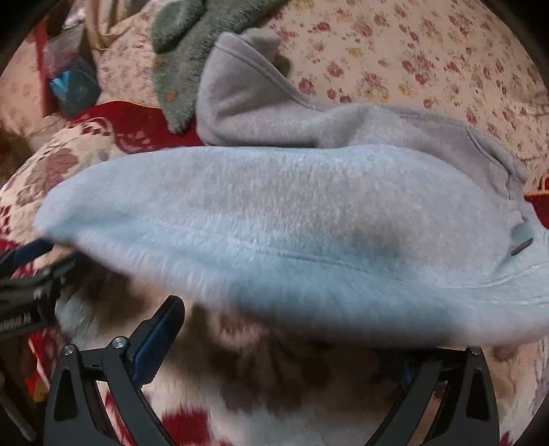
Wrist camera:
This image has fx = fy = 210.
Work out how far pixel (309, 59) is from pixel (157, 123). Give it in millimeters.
approx 322 mm
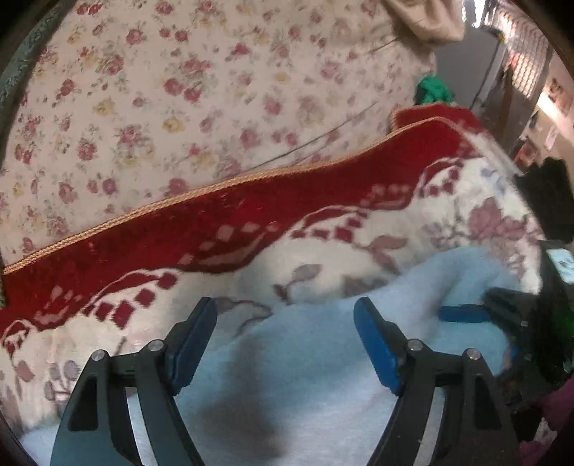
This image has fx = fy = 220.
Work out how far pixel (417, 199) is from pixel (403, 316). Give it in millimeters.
approx 282 mm
